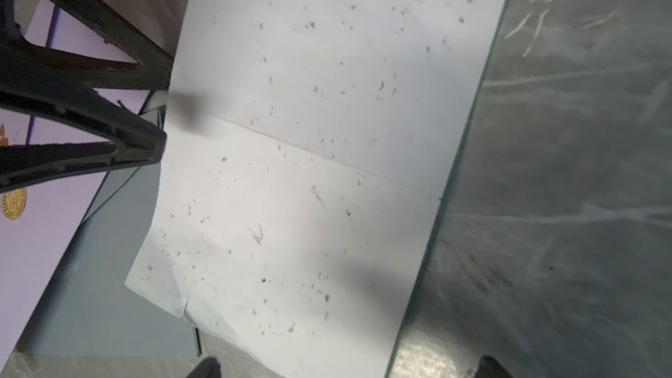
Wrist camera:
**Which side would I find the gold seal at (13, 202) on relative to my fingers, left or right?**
left

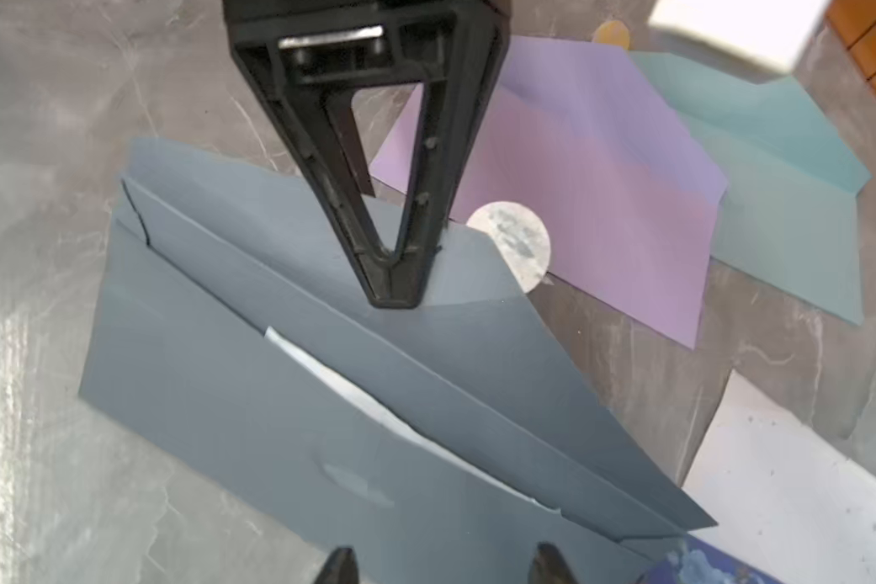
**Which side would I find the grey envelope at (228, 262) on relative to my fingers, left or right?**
left

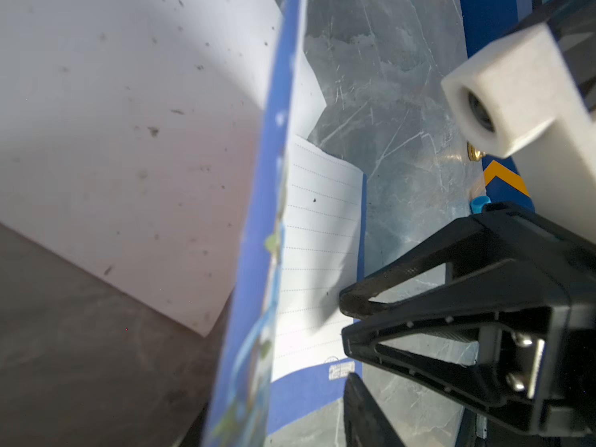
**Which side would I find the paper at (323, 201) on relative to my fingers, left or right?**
right

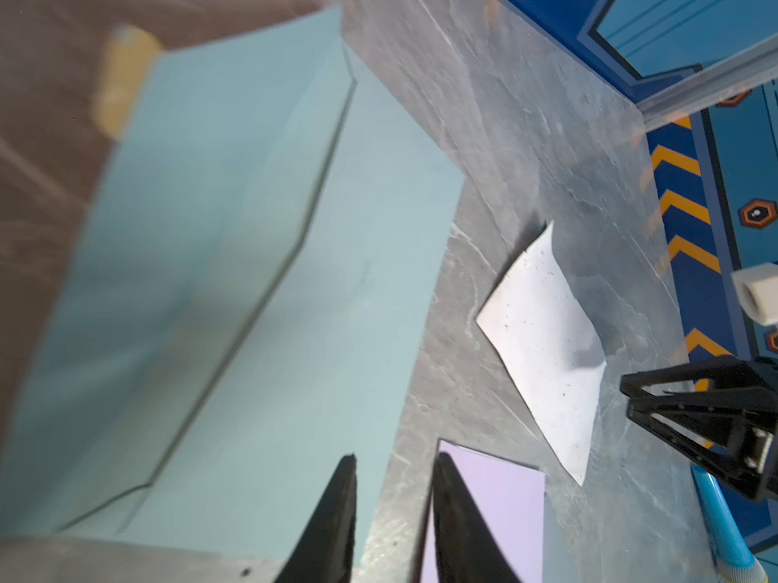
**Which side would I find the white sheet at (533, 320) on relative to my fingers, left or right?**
right

